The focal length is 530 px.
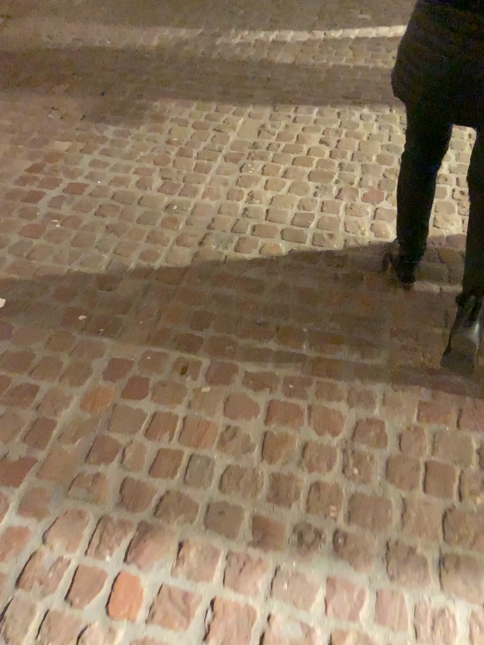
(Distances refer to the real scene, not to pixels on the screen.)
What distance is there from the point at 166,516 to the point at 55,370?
595 millimetres

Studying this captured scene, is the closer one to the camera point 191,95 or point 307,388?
point 307,388

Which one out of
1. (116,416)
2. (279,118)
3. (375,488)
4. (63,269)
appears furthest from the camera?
(279,118)

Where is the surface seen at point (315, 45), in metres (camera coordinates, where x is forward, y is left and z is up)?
(3.60, -0.50, 1.82)

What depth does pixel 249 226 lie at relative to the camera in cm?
216

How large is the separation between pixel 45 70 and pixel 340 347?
9.09ft

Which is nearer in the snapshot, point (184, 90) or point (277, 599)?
point (277, 599)

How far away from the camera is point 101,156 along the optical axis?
2.56 meters

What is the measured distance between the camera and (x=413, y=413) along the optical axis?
1495mm

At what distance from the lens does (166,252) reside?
2.04 m

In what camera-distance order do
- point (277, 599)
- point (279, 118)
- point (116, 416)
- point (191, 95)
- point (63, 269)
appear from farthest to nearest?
point (191, 95) > point (279, 118) > point (63, 269) > point (116, 416) > point (277, 599)

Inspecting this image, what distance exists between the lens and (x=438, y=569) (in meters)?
1.19

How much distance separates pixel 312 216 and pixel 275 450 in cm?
112

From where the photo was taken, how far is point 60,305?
71.9 inches

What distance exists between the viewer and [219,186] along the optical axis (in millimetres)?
2389

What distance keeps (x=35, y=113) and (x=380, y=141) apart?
1838mm

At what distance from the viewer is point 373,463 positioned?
4.53 ft

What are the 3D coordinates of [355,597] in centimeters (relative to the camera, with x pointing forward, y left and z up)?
(115, -25, -61)

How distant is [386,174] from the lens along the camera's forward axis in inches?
96.7

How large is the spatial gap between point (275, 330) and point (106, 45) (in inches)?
113

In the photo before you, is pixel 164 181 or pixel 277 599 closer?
pixel 277 599

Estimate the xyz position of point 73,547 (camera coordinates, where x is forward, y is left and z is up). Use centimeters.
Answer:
(124, 39, -54)

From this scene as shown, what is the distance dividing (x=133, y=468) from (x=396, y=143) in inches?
80.6
